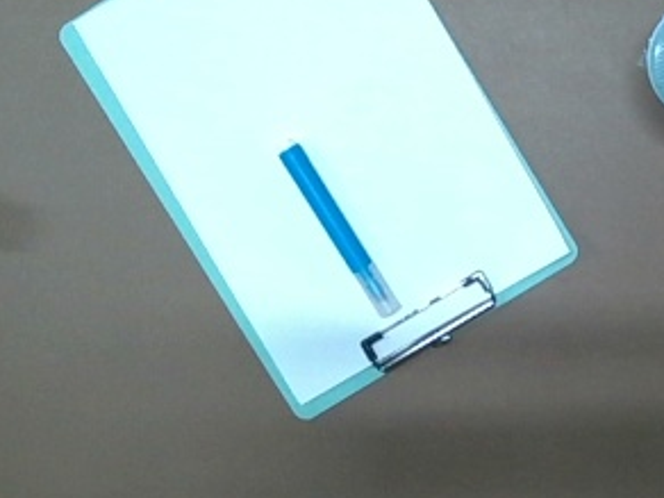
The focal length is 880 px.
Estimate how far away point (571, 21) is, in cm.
57.8
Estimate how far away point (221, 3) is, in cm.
57.9
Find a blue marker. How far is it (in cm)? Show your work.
Pixel: (296, 158)
Opposite edges: (287, 147), (392, 315)
Apparent size = √((392 − 287)² + (315 − 147)²) = 198 px
True size ≈ 13.0 cm
Depth = focal length × true size / apparent size = 880 × 13.0 / 198 = 57.8 cm
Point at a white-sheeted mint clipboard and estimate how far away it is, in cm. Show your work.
Pixel: (289, 28)
Opposite edges: (177, 229), (460, 54)
Apparent size = √((460 − 177)² + (229 − 54)²) = 333 px
True size ≈ 22.1 cm
Depth = focal length × true size / apparent size = 880 × 22.1 / 333 = 58.4 cm
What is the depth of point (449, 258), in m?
0.587
